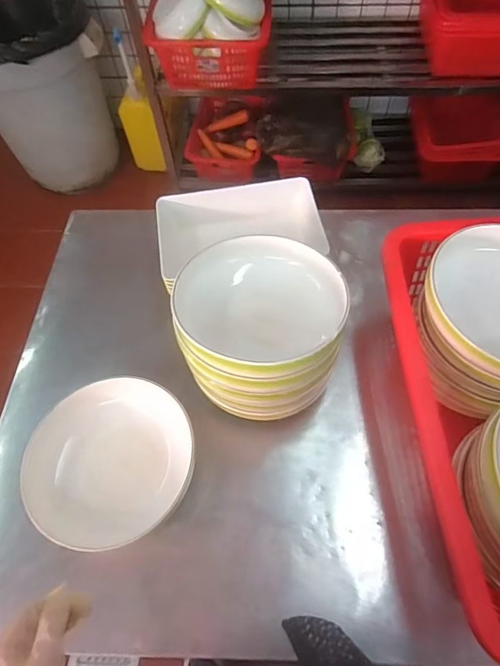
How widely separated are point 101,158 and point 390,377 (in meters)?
1.751

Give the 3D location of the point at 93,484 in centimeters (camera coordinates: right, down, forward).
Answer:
(-22.8, 22.0, 67.2)

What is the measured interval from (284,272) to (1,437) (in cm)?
53.3

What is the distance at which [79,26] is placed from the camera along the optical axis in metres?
1.568

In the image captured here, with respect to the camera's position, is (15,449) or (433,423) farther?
(15,449)

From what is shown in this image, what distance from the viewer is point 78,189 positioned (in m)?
2.014

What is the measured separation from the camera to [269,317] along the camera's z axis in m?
0.632

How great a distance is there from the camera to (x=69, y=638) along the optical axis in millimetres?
604

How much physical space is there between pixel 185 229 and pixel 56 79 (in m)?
1.225

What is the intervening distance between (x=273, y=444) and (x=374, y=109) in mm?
1917

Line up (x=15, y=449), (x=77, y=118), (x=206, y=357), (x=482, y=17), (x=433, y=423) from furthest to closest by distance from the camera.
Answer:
(x=77, y=118)
(x=482, y=17)
(x=15, y=449)
(x=206, y=357)
(x=433, y=423)

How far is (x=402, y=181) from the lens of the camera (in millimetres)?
2022

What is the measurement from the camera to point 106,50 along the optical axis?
6.508ft

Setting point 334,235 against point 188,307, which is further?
point 334,235

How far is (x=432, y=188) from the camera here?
190.6 cm

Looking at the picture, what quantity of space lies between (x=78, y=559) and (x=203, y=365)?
1.073ft

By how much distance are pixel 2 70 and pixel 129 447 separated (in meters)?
1.525

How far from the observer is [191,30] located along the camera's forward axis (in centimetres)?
137.0

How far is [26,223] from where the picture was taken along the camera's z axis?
6.793 feet

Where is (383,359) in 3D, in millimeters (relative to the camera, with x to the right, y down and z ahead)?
(244, 47, 808)

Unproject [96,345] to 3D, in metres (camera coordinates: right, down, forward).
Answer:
(-0.255, 0.020, 0.754)

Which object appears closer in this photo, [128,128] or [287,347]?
[287,347]

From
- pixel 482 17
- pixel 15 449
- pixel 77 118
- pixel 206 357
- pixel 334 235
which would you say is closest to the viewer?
pixel 206 357
